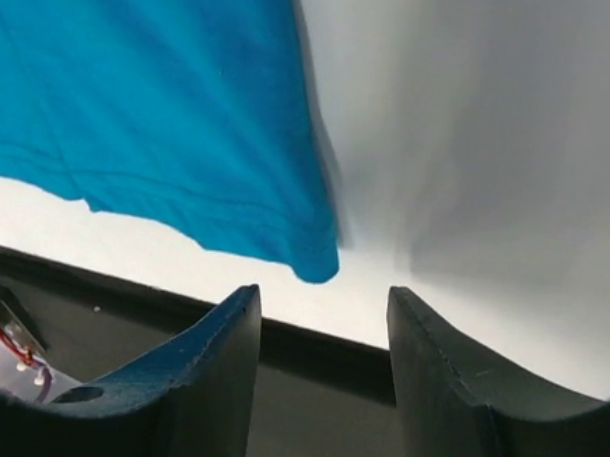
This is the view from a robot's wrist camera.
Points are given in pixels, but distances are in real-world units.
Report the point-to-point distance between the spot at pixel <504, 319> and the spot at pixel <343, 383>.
approx. 82 mm
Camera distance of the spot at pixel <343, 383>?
approx. 221 mm
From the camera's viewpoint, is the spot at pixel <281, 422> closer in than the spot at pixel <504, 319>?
no
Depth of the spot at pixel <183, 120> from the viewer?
approx. 179 mm
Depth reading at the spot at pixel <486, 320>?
approx. 167 mm
